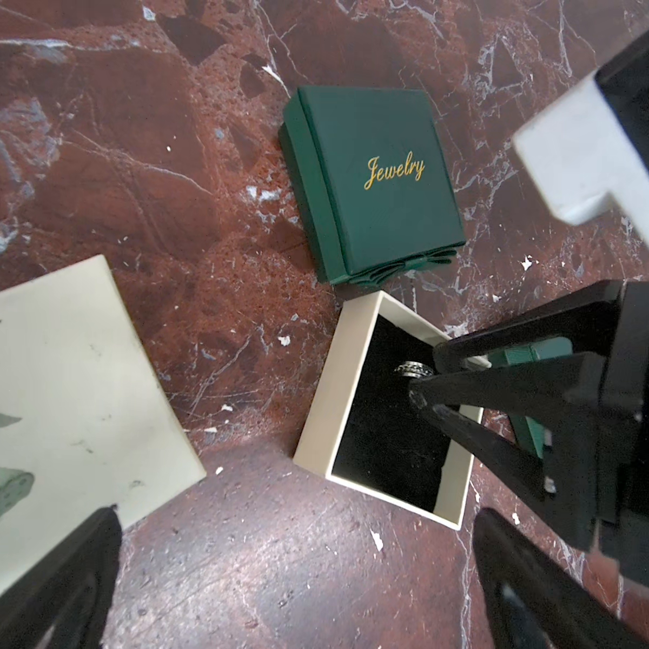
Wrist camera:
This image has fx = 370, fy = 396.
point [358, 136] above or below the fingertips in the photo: Above.
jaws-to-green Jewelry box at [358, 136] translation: Right 2.8 cm / up 8.4 cm / forward 13.4 cm.
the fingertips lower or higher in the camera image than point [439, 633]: Higher.
